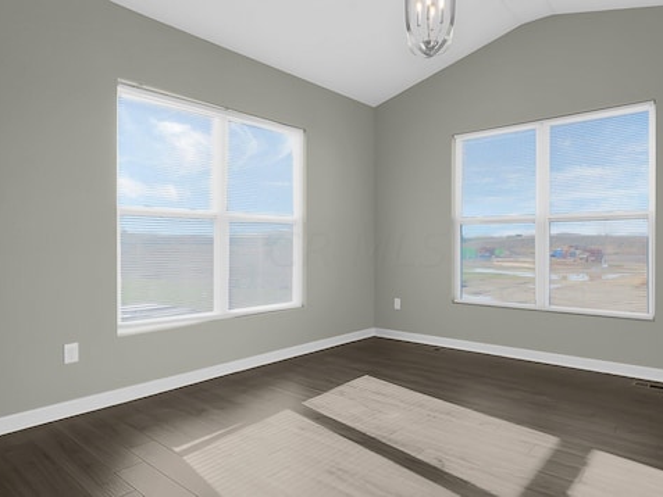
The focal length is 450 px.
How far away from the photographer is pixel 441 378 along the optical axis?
3.63m

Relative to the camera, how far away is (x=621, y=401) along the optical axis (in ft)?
9.86

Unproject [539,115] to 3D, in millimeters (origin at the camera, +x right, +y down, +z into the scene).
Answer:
(1923, -1222, 4051)

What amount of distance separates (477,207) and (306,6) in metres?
2.48

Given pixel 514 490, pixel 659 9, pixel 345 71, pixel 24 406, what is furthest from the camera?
pixel 345 71

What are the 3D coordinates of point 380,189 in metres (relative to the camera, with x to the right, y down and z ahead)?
(0.58, -0.70, 5.31)

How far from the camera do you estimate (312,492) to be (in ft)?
6.52

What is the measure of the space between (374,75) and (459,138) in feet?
3.58

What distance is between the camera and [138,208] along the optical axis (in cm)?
335

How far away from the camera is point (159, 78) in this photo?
3402 mm

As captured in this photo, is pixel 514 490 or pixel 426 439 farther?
pixel 426 439

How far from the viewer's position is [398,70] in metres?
4.58

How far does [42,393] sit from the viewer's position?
112 inches

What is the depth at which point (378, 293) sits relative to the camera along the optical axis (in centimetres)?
533

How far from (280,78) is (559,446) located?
12.2 feet

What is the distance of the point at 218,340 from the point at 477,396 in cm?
208

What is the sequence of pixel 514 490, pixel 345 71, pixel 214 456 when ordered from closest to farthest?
pixel 514 490 → pixel 214 456 → pixel 345 71

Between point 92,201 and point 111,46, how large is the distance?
1.07 meters

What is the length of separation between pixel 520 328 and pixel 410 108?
8.60 feet

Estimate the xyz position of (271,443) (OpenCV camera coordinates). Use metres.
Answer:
(-0.32, 1.07, 2.49)

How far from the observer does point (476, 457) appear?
2246 millimetres

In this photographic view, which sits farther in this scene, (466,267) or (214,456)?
(466,267)

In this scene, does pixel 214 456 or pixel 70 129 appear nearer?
pixel 214 456
